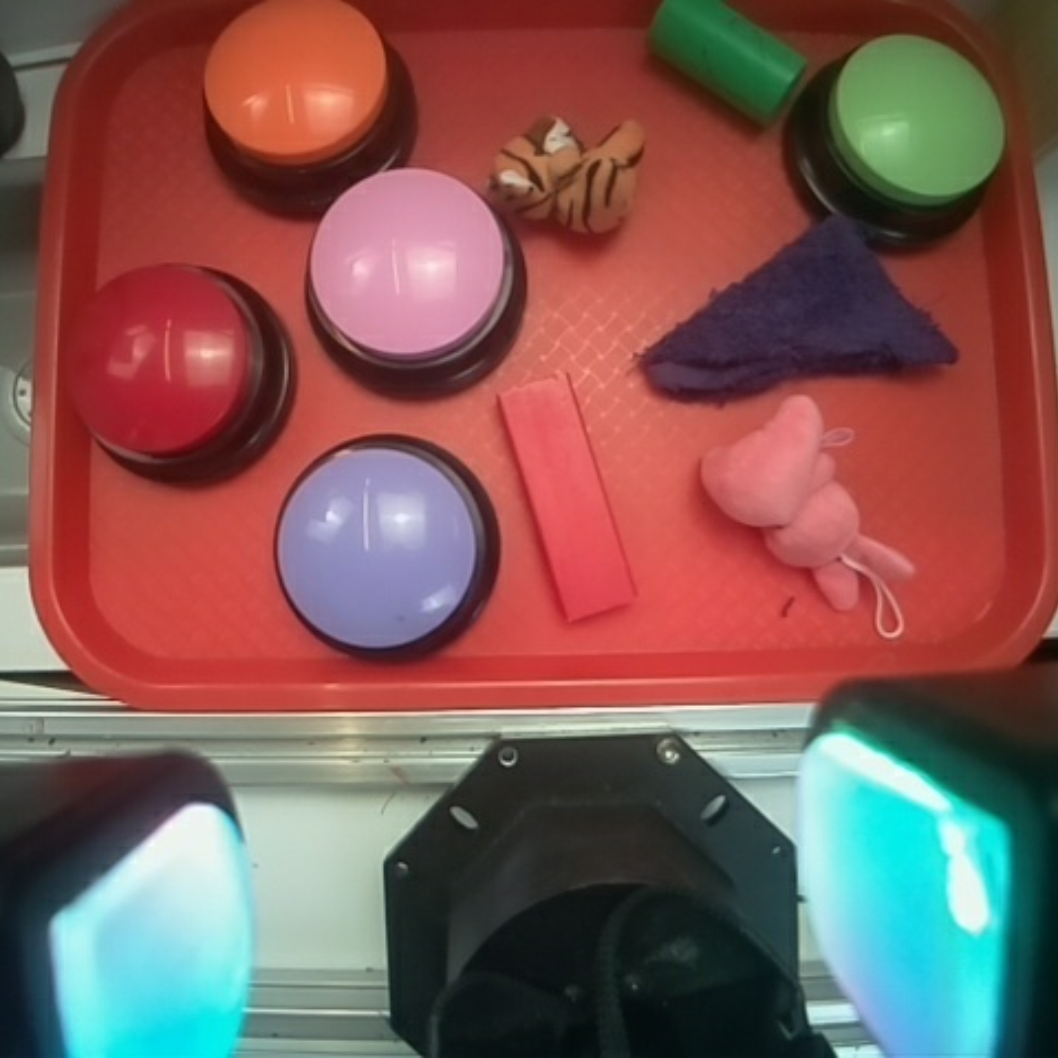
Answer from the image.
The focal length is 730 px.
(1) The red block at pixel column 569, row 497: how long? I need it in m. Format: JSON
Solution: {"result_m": 0.092}
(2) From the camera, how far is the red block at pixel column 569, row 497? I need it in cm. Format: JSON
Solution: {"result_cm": 27.8}
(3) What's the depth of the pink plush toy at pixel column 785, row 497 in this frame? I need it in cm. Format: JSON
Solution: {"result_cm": 24.8}
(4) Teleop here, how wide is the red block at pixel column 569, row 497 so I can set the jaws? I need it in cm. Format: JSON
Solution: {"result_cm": 2.9}
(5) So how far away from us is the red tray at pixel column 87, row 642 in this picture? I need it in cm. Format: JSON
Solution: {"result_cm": 28.0}
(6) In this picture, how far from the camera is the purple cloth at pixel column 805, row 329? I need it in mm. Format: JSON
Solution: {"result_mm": 273}
